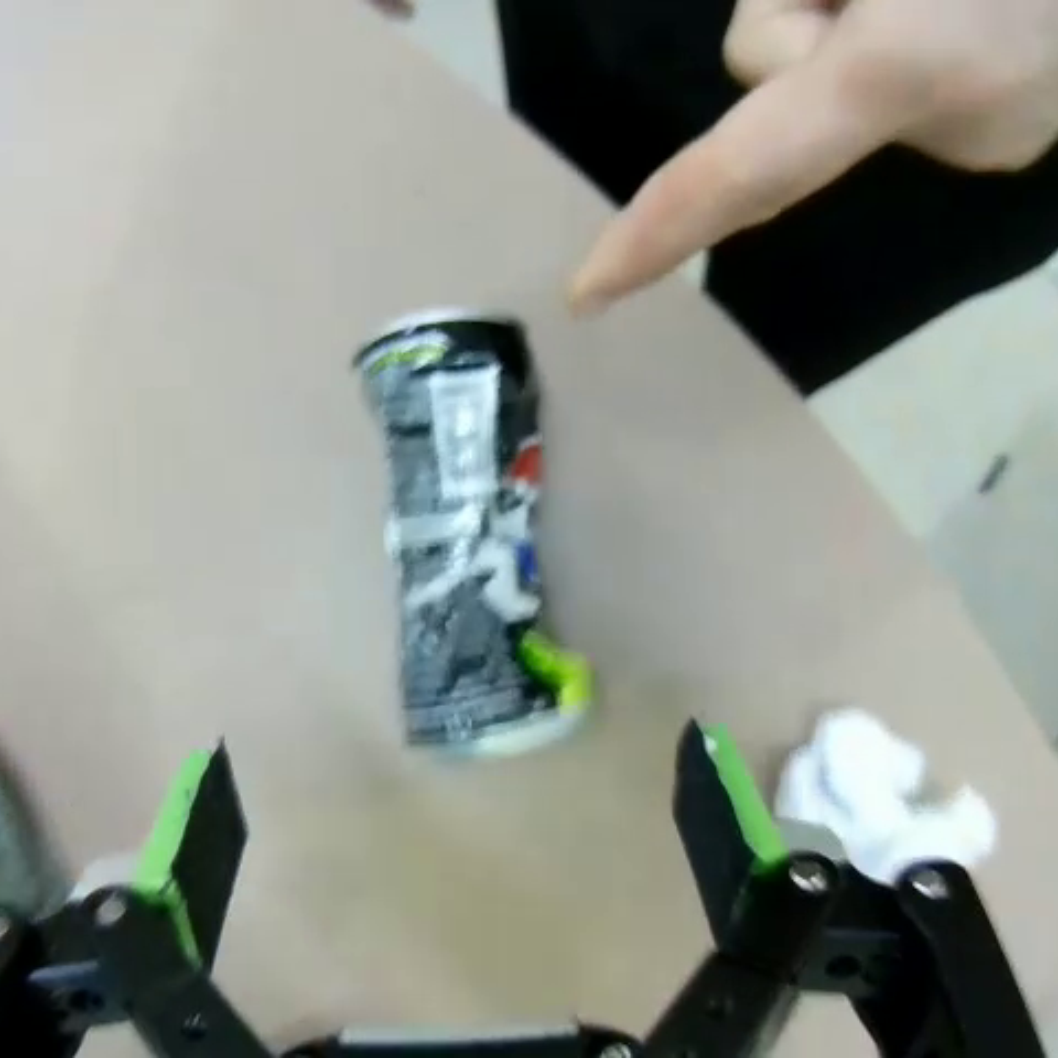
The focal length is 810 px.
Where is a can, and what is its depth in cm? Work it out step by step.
Position in the image: (459, 532)
Edge pixels: (440, 315), (501, 753)
Apparent span = √((501 − 440)² + (753 − 315)²) = 442 px
Actual span ≈ 11.3 cm
Depth = focal length × actual span ÷ apparent span = 810 × 11.3 ÷ 442 = 20.7 cm
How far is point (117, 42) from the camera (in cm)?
28.7
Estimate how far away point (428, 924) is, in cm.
22.6
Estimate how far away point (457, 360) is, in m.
0.202
